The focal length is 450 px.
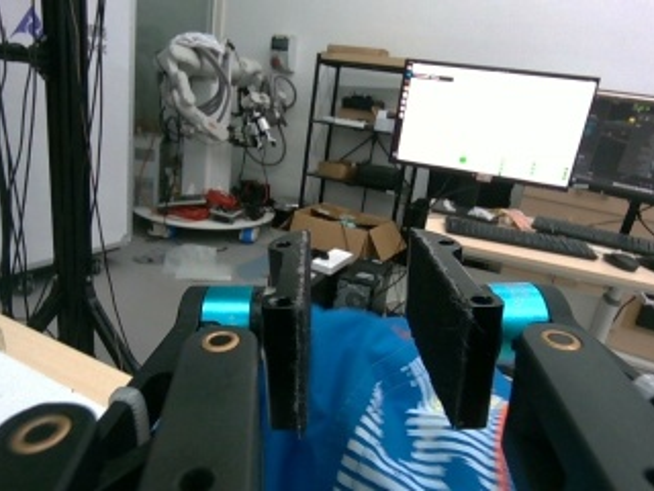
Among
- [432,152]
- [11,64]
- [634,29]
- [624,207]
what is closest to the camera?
[11,64]

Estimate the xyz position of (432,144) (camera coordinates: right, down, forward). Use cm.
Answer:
(37.5, -36.2, 159.8)

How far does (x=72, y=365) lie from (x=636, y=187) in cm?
165.5

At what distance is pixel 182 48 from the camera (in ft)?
8.54

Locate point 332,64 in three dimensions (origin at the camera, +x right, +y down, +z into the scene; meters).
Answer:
(0.032, -1.206, 2.954)

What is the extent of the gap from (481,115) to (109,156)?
5.808 ft

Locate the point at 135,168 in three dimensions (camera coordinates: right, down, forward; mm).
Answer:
(-1236, -497, 2829)

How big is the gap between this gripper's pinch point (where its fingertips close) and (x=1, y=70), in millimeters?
1303

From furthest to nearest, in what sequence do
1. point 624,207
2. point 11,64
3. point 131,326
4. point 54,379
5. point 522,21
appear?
point 522,21, point 624,207, point 131,326, point 11,64, point 54,379

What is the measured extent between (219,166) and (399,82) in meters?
1.36

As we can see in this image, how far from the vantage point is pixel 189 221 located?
9.056 feet

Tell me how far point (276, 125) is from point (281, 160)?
447 millimetres

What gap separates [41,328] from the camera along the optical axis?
1325 mm

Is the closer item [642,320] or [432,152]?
[432,152]

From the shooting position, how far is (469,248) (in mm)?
1286

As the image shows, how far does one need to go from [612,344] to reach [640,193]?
113.5 centimetres

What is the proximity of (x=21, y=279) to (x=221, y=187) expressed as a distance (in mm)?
1988

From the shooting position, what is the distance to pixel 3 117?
105.5 cm

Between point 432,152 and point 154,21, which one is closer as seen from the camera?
point 432,152

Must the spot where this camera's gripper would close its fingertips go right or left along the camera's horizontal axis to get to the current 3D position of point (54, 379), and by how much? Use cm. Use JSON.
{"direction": "left", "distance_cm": 33.5}

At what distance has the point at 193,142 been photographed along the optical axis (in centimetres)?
293.9

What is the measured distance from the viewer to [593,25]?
8.178 ft

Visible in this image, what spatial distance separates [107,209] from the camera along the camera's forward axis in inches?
91.33

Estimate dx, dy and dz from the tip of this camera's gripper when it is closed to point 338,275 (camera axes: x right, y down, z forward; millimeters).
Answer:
(37, 109, 1628)

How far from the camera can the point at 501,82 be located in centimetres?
148.1

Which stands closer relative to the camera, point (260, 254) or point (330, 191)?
point (260, 254)

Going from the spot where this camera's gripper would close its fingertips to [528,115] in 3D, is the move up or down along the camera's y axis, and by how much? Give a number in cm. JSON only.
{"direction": "up", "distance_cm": 43.6}
